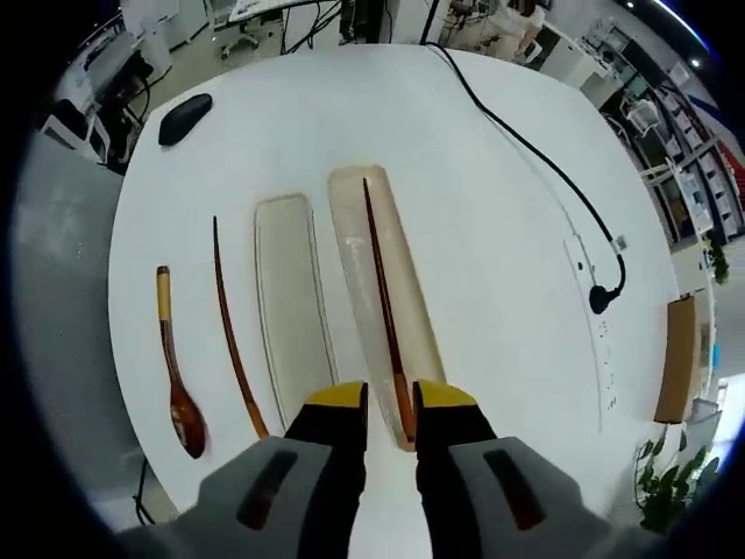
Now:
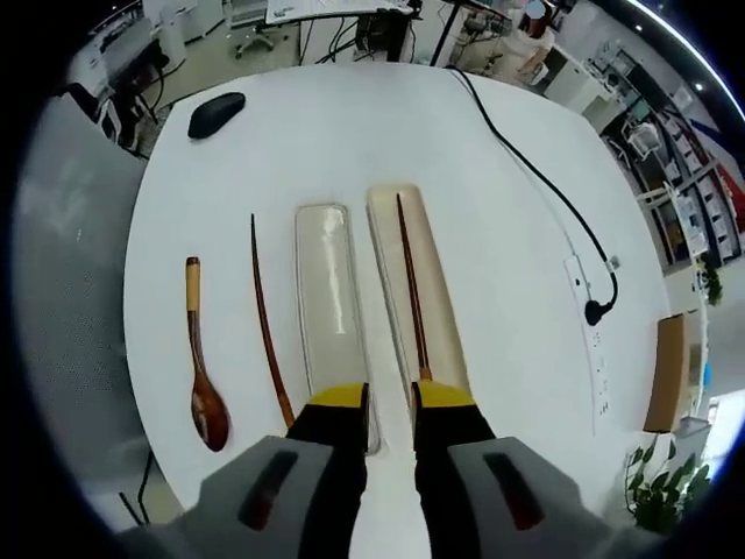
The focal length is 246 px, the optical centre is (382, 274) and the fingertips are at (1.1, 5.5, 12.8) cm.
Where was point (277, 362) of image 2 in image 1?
[243, 369]
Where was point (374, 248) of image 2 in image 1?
[336, 239]
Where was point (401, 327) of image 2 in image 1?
[366, 323]
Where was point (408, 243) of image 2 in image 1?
[375, 232]
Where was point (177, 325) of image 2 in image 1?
[153, 336]
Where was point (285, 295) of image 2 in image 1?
[248, 297]
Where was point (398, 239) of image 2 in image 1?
[364, 228]
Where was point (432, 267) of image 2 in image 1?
[401, 255]
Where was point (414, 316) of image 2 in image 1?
[384, 310]
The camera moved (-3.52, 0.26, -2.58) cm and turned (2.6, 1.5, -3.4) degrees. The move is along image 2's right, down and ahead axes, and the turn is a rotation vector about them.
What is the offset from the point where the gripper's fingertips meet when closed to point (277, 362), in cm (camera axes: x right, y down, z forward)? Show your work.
In image 1: (243, 369)
Lens distortion: too large to triangulate
Depth ~ 19.3 cm
Right of the camera ~ -9.4 cm
Down from the camera ~ 7.8 cm
From the fingertips = (right, down, depth) - fingertips = (-9.4, 7.8, 19.3) - (1.1, 5.5, 12.8) = (-10.5, 2.3, 6.5) cm
Is that point where the fingertips would close? no
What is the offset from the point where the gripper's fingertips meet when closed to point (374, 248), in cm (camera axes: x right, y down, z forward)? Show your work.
In image 1: (336, 239)
Lens distortion: small
With the camera's turn undone = (336, 239) rotated by (-2.6, -1.5, 3.4) degrees = (331, 247)
Parallax in x = 331 - 374 = -43 px
Pixels from centre = 331 - 382 = -51 px
Depth = (focal length * move right - pixels from centre * move ahead) / parallax = (246 * (-3.52) - (-51) * (-2.58)) / (-43) = (-865.92 - 131.58) / (-43) = -997.5 / (-43) = 23.2 cm
Right of the camera = (x - centre x) * depth / focal length = (374 - 382) * 23.2 / 246 = -0.8 cm
Down from the camera = (y - centre y) * depth / focal length = (248 - 274) * 23.2 / 246 = -2.5 cm
From the fingertips = (right, down, depth) - fingertips = (-0.8, -2.5, 23.2) - (1.1, 5.5, 12.8) = (-1.9, -8.0, 10.4) cm
Is that point where the fingertips would close? no
